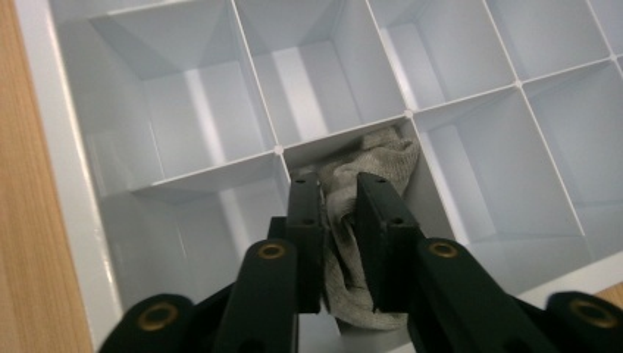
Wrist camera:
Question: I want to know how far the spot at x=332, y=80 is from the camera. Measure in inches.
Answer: I'd say 7.7 inches.

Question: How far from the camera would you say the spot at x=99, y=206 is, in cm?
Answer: Close to 9.5 centimeters.

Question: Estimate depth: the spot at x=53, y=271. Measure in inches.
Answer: It's 6.2 inches away.

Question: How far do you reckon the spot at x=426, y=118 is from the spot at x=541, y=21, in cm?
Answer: Approximately 12.0 centimeters.

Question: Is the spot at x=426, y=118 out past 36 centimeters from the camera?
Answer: no

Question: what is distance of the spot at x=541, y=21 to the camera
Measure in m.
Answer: Its depth is about 0.203 meters.

